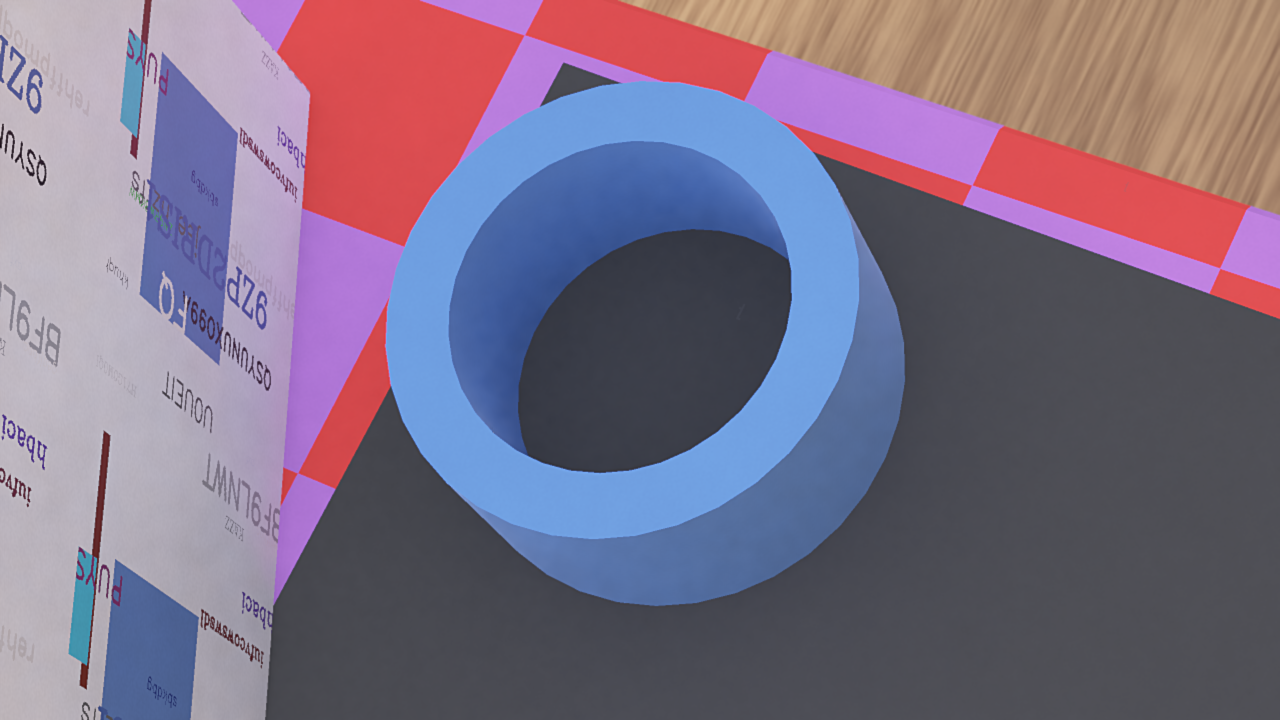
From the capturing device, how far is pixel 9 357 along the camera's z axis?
575 mm

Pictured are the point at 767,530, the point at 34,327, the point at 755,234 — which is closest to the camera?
the point at 34,327

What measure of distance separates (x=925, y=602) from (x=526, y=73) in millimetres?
168

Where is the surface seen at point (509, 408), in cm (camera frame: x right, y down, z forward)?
(-3.0, 1.1, 68.4)

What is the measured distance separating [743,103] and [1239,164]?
36.70 inches

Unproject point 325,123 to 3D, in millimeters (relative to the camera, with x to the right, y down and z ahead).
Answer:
(-77, -58, 734)

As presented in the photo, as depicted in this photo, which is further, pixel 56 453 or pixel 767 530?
pixel 767 530

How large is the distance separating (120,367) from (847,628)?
16.4 cm

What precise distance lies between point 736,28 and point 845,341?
1.040 meters

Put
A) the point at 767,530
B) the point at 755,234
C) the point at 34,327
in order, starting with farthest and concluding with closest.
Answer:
the point at 755,234 > the point at 767,530 > the point at 34,327

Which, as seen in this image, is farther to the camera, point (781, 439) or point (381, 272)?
point (381, 272)

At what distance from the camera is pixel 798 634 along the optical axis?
0.653 metres

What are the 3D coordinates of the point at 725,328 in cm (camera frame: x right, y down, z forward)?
(1.9, -0.7, 68.4)

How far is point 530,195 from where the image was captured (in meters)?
0.663

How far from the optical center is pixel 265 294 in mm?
700

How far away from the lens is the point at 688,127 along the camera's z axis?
650 mm

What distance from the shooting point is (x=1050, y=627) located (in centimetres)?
63.8

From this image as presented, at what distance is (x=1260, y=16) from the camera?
61.51 inches

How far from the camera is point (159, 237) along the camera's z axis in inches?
25.41

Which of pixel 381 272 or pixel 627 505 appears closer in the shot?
pixel 627 505

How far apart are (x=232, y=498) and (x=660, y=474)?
0.352 feet

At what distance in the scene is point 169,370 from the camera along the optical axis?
64.5 cm

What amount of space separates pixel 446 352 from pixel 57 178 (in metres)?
0.094
